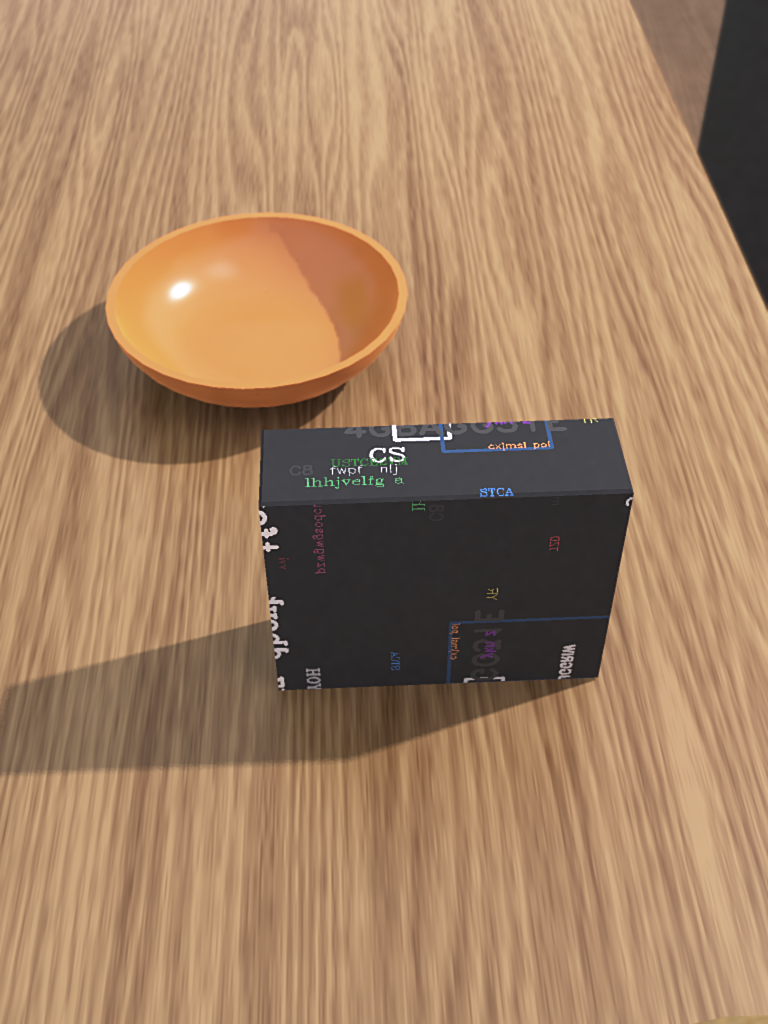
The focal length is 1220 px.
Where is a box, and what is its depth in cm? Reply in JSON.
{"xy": [442, 551], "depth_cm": 30.5}
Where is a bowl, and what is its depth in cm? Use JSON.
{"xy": [257, 308], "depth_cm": 46.5}
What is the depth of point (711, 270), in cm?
48.8
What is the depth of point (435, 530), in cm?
30.0
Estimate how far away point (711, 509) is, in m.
0.393
